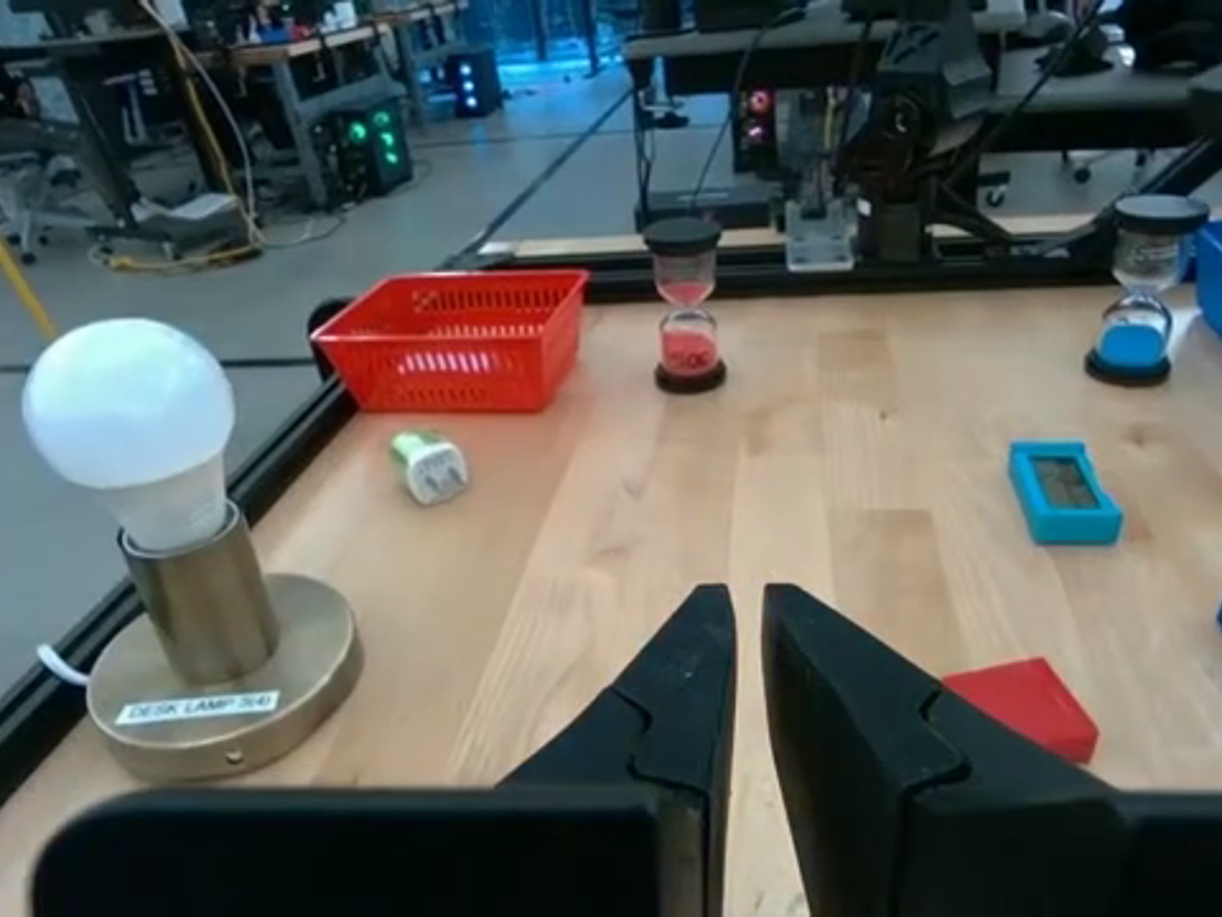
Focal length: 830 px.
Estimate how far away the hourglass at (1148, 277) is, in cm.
44.9
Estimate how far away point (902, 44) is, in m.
0.563
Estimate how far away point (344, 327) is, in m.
0.537
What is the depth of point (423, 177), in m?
4.676
